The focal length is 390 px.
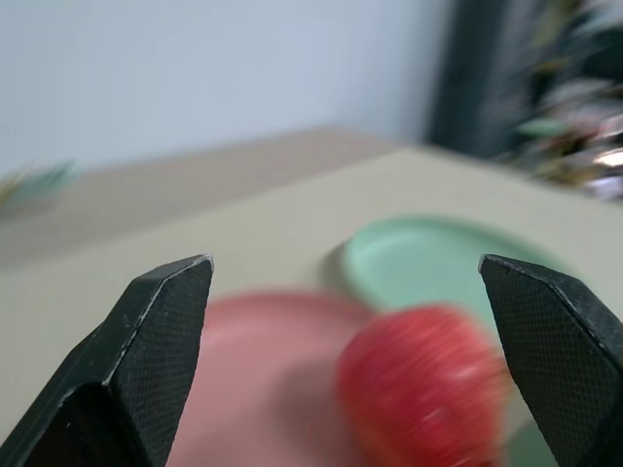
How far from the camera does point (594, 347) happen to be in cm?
6.2

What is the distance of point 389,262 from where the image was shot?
341 millimetres

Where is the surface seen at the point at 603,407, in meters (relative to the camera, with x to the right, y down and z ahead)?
(0.046, 0.027, 0.060)

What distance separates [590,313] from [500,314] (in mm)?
26

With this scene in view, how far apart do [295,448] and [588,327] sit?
0.517 ft

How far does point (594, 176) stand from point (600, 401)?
3.575 feet

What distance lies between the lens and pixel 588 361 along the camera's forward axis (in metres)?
0.063

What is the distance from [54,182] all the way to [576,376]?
0.499 metres

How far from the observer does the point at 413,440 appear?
149 mm

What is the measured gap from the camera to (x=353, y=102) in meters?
0.867

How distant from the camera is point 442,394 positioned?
0.149 meters

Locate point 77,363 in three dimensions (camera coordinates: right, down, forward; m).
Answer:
(-0.037, 0.020, 0.059)

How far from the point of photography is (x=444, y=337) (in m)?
0.162

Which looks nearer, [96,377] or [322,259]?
[96,377]

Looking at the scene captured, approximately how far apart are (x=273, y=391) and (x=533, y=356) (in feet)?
0.525

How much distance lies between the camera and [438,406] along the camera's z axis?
148mm

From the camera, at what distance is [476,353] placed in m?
0.162

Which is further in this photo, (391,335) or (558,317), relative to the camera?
(391,335)

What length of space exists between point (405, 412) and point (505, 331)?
7.7 cm

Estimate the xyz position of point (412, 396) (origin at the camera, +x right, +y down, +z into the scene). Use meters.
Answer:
(0.039, 0.063, 0.150)

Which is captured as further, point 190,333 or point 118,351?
point 190,333

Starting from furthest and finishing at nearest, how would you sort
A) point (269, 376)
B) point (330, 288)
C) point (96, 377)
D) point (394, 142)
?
point (394, 142), point (330, 288), point (269, 376), point (96, 377)

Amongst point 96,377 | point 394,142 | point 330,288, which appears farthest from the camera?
point 394,142
